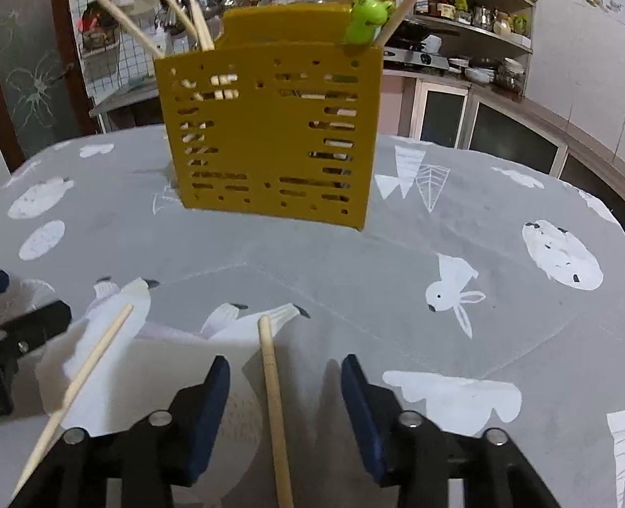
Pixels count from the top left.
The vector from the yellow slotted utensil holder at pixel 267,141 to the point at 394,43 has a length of 52.3 inches.
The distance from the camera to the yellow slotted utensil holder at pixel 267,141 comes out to 7.6 inches.
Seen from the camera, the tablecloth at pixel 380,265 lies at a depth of 7.6 inches.
